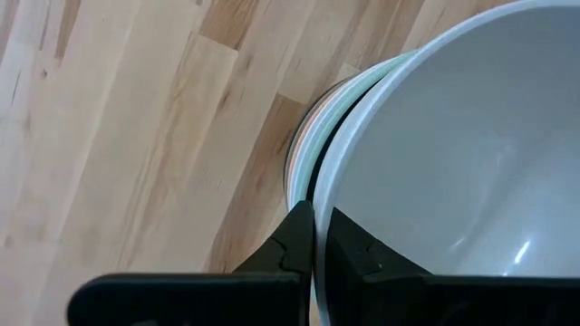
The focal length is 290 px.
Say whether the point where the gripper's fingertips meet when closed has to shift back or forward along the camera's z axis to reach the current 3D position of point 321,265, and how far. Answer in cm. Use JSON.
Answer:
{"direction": "back", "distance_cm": 2.1}

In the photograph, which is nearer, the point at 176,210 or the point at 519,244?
the point at 519,244

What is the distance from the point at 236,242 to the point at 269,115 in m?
0.13

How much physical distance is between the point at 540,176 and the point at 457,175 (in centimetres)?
4.1

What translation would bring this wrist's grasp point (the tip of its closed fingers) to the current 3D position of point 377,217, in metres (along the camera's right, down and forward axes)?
(0.030, 0.005, 0.028)

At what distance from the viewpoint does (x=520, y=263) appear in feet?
0.49

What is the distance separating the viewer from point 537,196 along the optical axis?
0.15m

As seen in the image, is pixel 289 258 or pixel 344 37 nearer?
pixel 289 258

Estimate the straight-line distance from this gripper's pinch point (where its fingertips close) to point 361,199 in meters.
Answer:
0.03

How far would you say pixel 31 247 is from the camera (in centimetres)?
27.6

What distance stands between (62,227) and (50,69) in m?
0.14

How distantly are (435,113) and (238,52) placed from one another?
0.18m

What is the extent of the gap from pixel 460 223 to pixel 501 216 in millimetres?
21

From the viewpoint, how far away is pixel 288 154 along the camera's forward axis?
27.3 centimetres

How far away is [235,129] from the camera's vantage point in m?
0.27

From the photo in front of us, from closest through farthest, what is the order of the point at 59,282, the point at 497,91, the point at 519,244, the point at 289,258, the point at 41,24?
the point at 289,258, the point at 497,91, the point at 519,244, the point at 41,24, the point at 59,282

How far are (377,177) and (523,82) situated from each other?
2.89 inches

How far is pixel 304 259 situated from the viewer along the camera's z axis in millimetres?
65

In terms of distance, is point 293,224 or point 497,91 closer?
point 293,224

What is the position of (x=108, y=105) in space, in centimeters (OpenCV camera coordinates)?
(-16.1, -5.3, 25.5)

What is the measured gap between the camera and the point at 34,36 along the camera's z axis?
0.24 meters

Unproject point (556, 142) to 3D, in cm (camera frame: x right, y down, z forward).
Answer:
(12.5, -1.1, 13.7)

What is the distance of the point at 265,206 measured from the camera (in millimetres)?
281

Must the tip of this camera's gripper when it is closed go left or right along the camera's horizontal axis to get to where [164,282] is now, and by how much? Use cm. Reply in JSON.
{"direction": "left", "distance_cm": 2.5}

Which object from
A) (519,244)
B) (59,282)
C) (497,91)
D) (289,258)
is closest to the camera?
(289,258)

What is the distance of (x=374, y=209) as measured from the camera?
0.14 m

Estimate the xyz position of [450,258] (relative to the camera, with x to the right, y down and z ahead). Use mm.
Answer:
(83, 49, 152)
